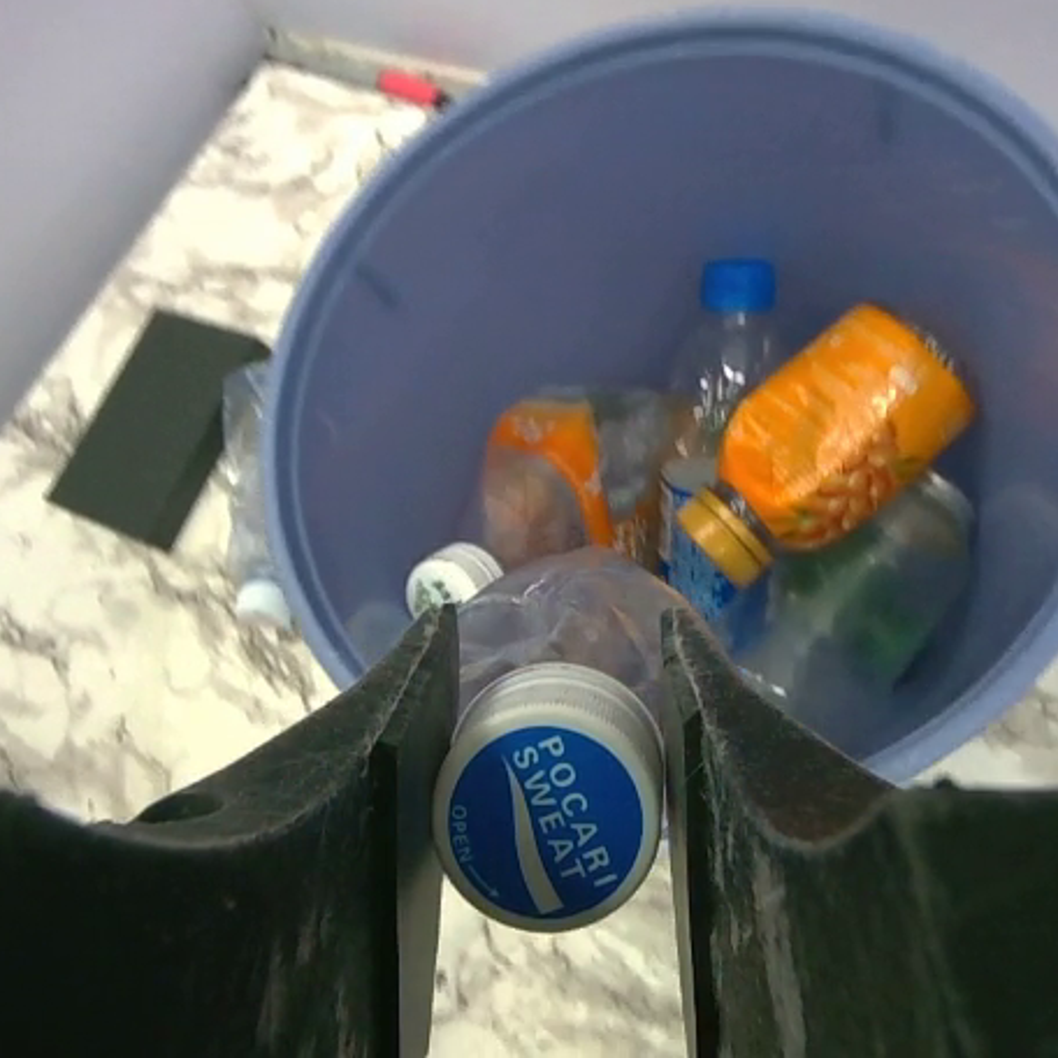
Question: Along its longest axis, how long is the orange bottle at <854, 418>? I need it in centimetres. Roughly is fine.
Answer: 11 cm

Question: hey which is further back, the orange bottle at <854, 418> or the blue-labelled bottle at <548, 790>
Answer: the orange bottle

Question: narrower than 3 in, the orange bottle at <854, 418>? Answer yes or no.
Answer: yes

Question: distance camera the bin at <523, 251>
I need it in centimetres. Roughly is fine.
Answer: 34 cm

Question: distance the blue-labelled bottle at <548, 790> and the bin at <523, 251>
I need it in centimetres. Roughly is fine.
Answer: 27 cm

